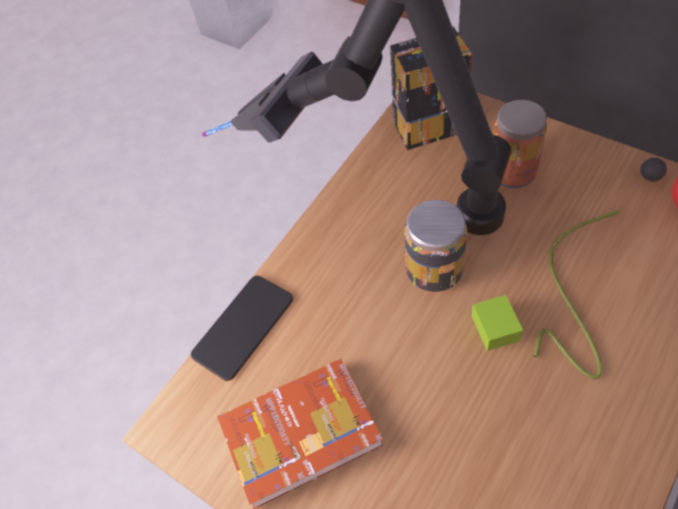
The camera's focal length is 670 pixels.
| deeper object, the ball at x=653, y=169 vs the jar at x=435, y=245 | ball |
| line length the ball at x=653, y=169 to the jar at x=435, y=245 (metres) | 0.38 |
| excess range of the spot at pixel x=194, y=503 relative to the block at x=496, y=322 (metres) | 0.83 |
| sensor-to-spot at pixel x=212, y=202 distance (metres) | 2.23 |
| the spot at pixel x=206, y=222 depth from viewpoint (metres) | 2.18 |
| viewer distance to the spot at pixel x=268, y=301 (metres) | 0.95 |
